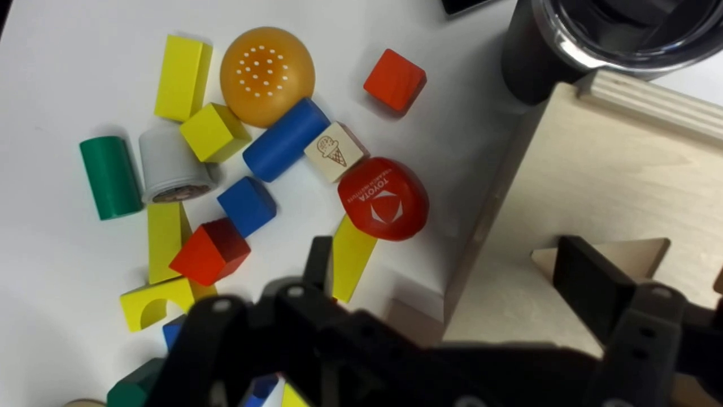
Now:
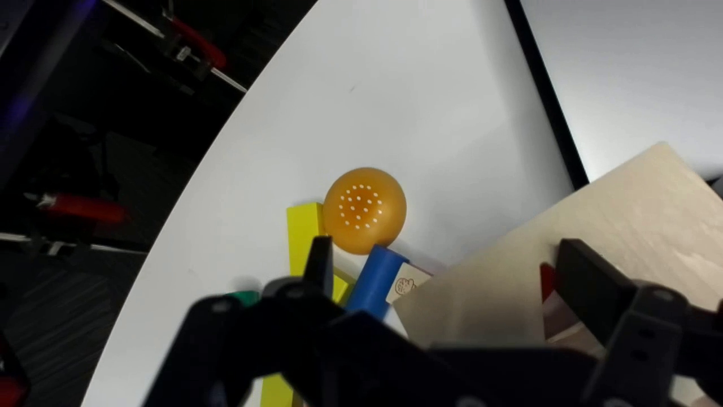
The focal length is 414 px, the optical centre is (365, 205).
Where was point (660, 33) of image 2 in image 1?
out of view
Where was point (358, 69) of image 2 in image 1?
out of view
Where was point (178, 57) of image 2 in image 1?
out of view
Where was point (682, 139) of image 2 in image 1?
out of view
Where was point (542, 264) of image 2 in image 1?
moved
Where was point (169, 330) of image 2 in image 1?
[33, 192]
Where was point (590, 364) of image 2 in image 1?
on the gripper
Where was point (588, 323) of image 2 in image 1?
on the gripper
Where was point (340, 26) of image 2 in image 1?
out of view
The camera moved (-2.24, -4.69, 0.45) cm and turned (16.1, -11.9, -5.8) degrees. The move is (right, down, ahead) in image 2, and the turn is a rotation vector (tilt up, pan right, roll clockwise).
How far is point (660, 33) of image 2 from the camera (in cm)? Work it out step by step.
Same point in image 1: out of view, so can't triangulate
Depth: about 24.9 cm
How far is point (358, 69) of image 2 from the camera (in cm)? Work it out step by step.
Same point in image 1: out of view, so can't triangulate
Depth: about 35.9 cm
